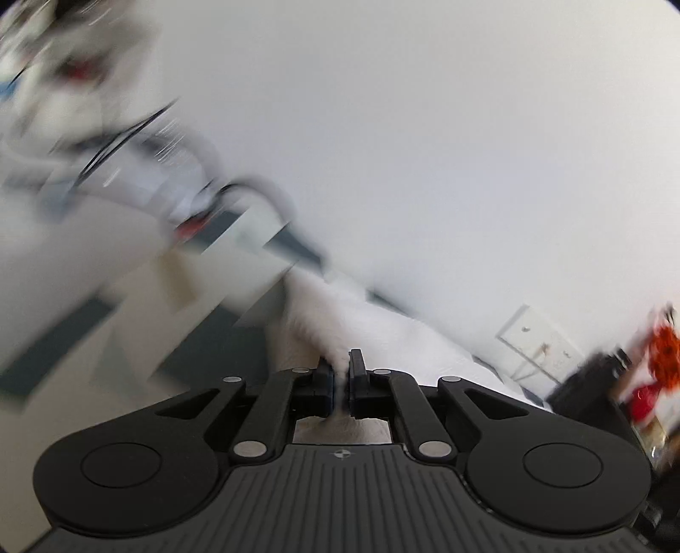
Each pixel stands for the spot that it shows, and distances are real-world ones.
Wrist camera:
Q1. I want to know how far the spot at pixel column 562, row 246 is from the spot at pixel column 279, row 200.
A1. Approximately 54.3 cm.

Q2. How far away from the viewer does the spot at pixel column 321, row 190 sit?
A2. 51.7 cm.

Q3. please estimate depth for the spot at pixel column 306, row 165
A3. It's roughly 50.0 cm from the lens.

